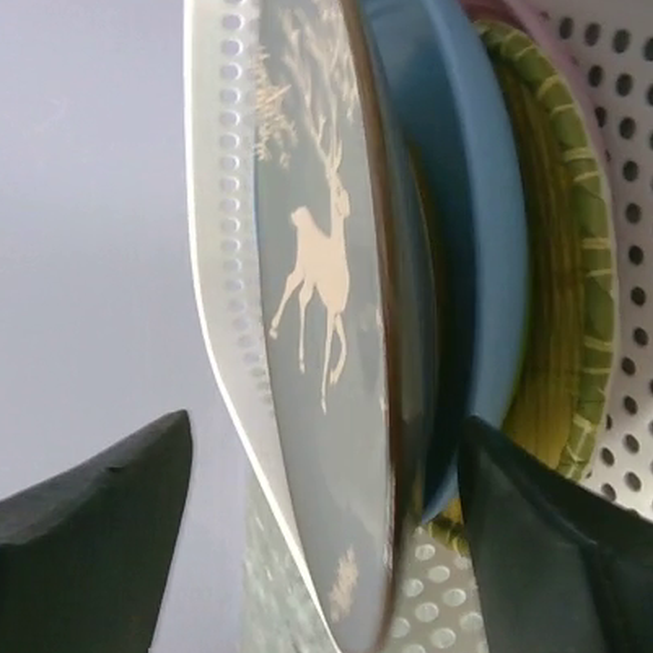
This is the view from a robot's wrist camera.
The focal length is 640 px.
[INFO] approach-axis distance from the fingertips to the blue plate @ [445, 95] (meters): 0.06
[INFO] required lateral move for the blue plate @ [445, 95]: right
